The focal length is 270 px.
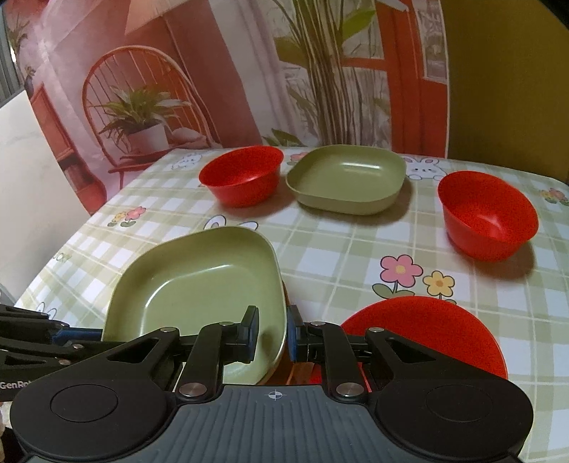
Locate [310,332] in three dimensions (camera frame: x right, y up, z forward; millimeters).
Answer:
(10, -38, 95)

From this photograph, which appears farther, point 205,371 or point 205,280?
point 205,280

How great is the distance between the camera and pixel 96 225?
0.43 metres

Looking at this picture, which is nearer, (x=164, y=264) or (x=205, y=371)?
(x=205, y=371)

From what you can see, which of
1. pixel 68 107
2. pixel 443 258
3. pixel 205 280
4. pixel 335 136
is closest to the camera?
pixel 205 280

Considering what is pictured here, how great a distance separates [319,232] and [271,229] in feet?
0.19

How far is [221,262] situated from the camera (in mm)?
210

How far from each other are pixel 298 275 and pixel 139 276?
14.7cm

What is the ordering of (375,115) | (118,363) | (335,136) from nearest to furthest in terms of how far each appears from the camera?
(118,363) < (375,115) < (335,136)

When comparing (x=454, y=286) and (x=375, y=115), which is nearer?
(x=454, y=286)

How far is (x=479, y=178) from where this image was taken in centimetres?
24.7

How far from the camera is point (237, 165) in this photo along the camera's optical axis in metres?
0.40

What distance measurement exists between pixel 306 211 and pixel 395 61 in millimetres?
310

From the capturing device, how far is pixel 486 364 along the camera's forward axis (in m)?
0.11

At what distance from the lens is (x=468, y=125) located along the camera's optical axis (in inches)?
14.60

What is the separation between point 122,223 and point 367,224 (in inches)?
15.41

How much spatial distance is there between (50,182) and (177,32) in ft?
2.94

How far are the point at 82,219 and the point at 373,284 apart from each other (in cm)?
126.3

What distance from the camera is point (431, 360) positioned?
0.208 feet

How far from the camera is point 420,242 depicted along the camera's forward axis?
0.26 m

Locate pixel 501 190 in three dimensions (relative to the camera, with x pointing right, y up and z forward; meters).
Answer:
(0.248, 0.051, 0.230)

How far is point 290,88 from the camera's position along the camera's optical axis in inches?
18.59

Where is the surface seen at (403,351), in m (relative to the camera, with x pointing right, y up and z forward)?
(0.039, -0.038, 0.074)
